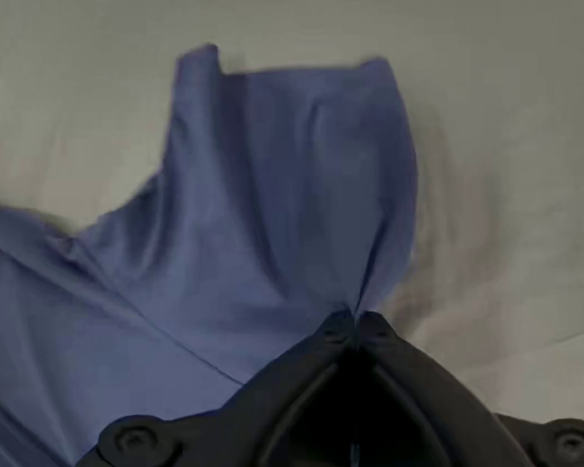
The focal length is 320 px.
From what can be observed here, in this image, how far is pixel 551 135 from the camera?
5.60 inches

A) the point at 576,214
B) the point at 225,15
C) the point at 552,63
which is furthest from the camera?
the point at 225,15

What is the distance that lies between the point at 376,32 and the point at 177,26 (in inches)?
6.33

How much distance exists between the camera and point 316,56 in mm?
182

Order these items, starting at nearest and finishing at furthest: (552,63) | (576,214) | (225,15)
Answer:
(576,214)
(552,63)
(225,15)

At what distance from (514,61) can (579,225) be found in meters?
0.124

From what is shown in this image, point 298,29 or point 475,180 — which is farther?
point 298,29

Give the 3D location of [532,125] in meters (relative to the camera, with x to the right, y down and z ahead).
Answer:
(0.147, -0.063, 0.146)

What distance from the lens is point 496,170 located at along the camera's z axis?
146 millimetres

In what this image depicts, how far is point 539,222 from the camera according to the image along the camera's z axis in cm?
13.6

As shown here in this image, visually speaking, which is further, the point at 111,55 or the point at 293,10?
the point at 111,55

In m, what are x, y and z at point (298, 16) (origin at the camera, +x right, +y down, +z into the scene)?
(-0.002, -0.156, 0.194)

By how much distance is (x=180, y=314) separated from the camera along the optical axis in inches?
8.55

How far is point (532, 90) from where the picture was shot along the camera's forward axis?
15.1 cm

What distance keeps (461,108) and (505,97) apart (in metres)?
0.036

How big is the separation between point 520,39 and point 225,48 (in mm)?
226

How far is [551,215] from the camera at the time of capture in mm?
135

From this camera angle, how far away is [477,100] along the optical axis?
6.17 inches

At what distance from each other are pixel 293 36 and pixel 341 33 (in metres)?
0.034

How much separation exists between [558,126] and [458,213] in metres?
0.099

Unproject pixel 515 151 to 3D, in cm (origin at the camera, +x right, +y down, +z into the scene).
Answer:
(12.9, -4.4, 14.6)

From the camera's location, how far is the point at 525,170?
0.468ft

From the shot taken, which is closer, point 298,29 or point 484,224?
point 484,224
